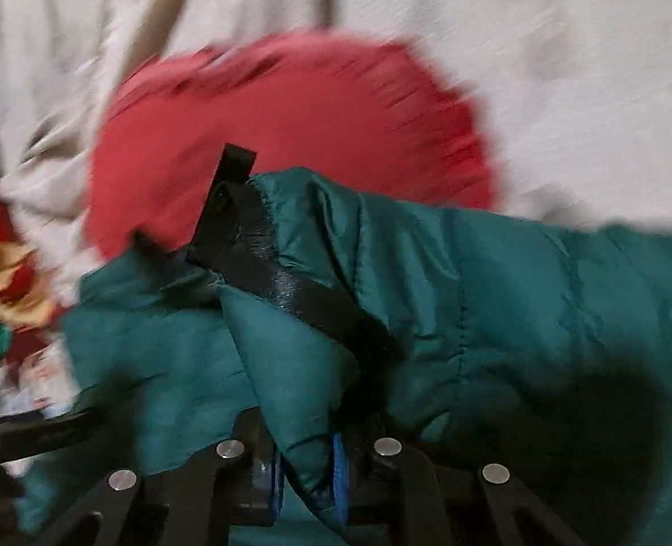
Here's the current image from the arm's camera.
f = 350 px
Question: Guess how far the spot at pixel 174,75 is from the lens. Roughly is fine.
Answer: 279 millimetres

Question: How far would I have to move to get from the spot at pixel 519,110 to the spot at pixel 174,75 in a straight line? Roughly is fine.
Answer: 340 millimetres

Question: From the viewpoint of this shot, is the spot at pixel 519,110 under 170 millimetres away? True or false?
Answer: False

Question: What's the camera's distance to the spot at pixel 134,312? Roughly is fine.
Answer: 294 millimetres

